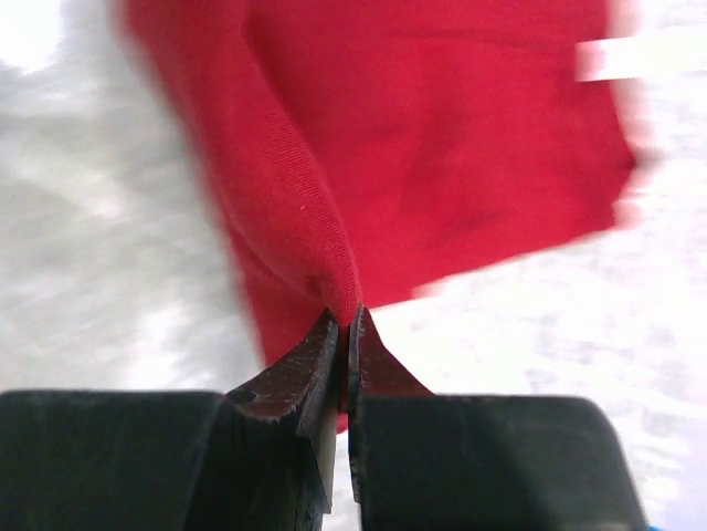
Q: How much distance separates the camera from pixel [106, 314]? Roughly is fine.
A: 22 centimetres.
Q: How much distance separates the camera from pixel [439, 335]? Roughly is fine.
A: 30 centimetres.
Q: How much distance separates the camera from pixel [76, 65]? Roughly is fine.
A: 19 centimetres.
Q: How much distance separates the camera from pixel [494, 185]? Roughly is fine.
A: 29 centimetres.
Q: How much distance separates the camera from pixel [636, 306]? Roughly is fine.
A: 38 centimetres.
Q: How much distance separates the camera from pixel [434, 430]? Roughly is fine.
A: 3 centimetres.
